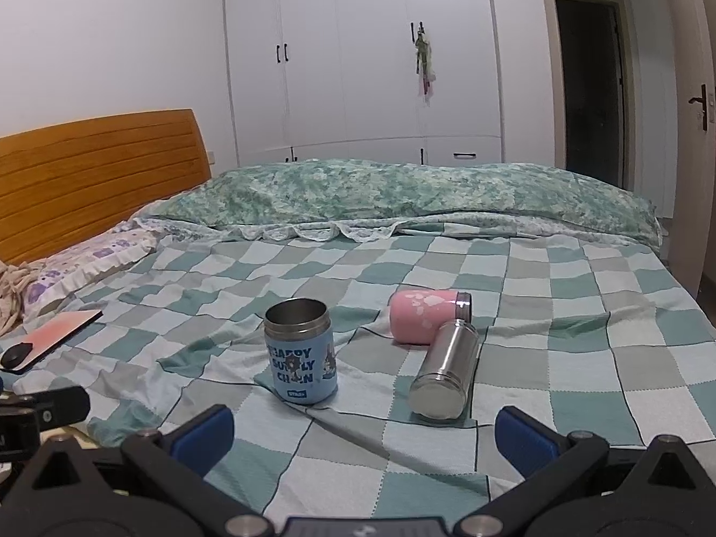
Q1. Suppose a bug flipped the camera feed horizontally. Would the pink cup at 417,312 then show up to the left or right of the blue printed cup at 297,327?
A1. left

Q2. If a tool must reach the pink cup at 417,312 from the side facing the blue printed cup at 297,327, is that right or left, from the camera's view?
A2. left

